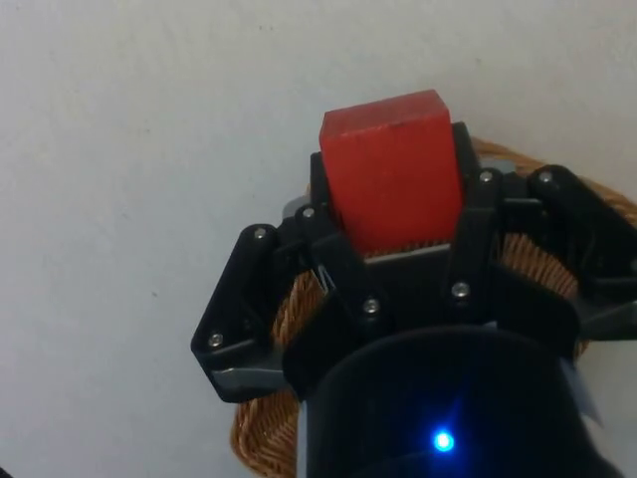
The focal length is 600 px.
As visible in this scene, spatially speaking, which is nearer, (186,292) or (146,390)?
(186,292)

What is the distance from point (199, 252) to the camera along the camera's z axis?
46.6cm

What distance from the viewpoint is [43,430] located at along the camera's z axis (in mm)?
582

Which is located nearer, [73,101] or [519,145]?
[519,145]

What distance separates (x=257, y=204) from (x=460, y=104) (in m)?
0.157

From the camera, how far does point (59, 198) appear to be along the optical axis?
470 mm

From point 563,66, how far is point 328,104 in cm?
14.4

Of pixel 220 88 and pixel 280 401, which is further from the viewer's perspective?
pixel 280 401

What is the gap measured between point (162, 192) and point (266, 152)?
0.088 metres

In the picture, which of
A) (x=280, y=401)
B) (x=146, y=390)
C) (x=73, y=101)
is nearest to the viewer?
(x=73, y=101)

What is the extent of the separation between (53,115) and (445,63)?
0.278 m

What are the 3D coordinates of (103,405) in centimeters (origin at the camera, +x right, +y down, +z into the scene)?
(-19.7, 14.2, 55.3)

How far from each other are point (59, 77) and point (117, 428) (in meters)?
0.316

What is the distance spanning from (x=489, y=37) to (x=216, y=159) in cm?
19.7

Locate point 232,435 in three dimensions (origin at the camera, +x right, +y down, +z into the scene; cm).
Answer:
(-6.6, 13.8, 45.3)

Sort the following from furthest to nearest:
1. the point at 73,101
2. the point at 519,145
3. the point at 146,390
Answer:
1. the point at 146,390
2. the point at 73,101
3. the point at 519,145

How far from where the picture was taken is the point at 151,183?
44.9 centimetres

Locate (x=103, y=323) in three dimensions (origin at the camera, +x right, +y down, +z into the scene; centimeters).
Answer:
(-18.3, 6.2, 51.3)

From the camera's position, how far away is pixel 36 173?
1.522 feet

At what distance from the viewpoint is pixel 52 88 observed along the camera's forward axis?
432mm

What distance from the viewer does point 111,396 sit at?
1.795ft

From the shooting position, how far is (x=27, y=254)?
498mm

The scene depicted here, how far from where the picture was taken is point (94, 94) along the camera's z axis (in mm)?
428
